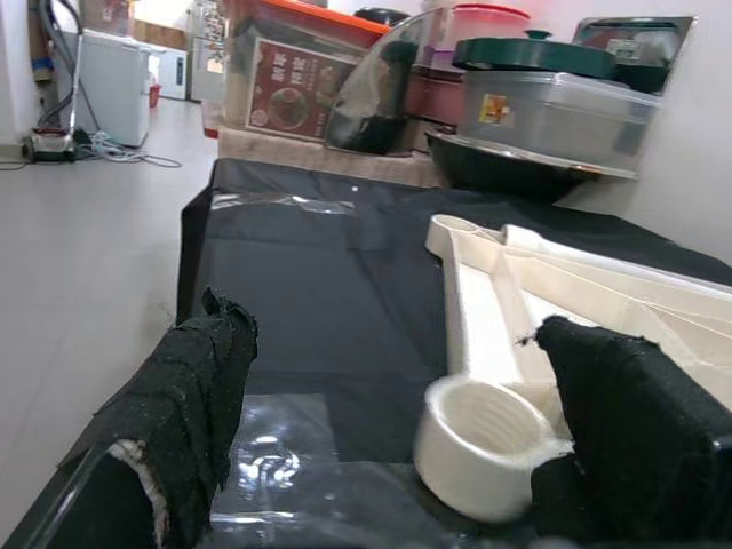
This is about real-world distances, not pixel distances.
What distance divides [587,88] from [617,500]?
900mm

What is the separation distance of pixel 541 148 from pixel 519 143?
0.137 feet

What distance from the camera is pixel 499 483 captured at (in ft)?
0.626

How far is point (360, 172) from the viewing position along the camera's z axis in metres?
1.133

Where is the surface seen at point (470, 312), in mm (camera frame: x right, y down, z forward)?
(84, 33, 386)

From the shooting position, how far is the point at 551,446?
199mm

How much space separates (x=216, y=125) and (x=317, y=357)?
0.889 metres

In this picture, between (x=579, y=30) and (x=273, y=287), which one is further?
(x=579, y=30)

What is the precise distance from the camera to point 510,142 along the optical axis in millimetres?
894

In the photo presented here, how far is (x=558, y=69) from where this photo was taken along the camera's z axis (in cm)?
84.0

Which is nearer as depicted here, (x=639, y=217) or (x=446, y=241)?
(x=446, y=241)

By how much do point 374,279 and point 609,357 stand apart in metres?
0.341

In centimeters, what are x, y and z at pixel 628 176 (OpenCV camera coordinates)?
(51.1, -18.9, 90.9)

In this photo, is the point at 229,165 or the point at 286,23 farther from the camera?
the point at 286,23

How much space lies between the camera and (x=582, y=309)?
1.441 feet

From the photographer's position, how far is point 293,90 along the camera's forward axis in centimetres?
104.6

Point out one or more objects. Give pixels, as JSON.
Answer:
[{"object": "round socket", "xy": [485, 442]}]

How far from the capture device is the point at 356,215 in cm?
58.7
